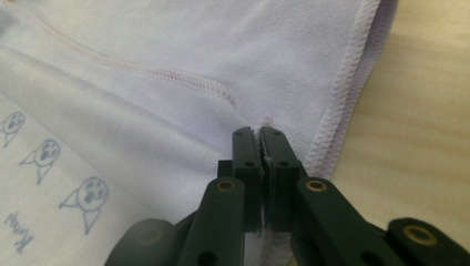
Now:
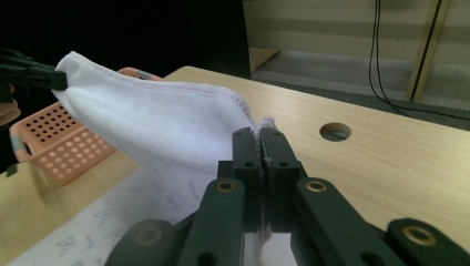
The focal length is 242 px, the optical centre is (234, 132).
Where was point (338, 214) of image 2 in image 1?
on the gripper
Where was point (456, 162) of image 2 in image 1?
out of view
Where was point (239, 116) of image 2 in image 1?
moved
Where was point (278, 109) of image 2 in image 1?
out of view
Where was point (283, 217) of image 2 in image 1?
on the gripper
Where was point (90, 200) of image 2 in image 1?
out of view
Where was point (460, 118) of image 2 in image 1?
out of view
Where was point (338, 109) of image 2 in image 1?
out of view
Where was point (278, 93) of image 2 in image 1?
out of view
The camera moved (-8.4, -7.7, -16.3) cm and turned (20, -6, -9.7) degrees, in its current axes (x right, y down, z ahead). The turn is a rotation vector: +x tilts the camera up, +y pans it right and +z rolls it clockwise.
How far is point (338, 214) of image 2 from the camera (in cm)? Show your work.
In image 1: it moves with the camera, so can't triangulate
Depth: about 5.7 cm
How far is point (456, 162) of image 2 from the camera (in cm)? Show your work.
In image 1: out of view, so can't triangulate
Depth: about 31.1 cm
